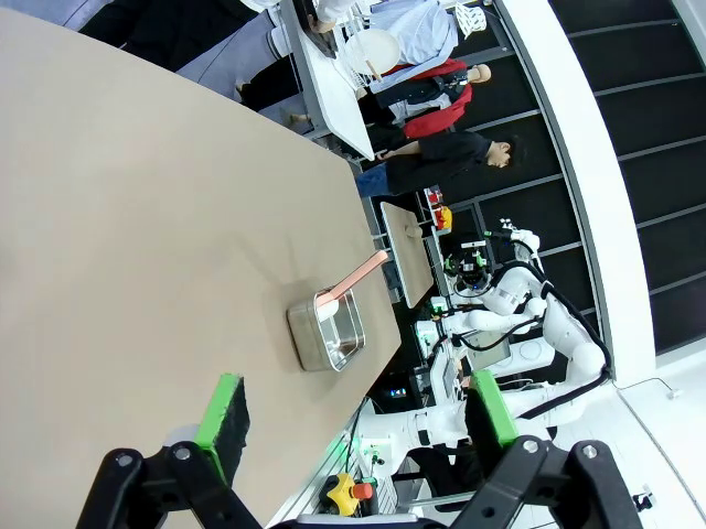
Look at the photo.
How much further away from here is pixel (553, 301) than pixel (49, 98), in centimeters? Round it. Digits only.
79

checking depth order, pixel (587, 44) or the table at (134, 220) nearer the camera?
table at (134, 220)

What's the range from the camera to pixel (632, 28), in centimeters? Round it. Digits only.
321

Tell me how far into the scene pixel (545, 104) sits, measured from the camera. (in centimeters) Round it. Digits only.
374

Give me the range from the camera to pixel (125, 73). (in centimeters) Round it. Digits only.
38

